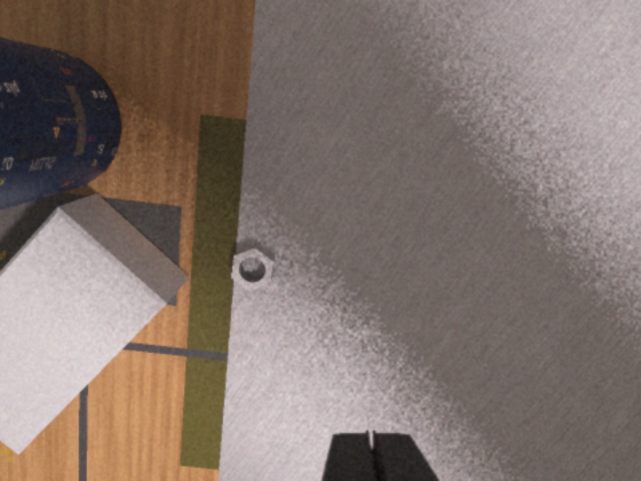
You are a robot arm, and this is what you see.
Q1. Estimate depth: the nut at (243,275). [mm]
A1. 220 mm

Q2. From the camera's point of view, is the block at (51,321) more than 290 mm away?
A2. no

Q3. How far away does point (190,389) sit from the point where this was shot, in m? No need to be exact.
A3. 0.24 m

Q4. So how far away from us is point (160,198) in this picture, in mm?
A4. 219 mm

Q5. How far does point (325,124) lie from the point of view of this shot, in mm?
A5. 211 mm

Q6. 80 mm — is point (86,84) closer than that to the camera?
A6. no

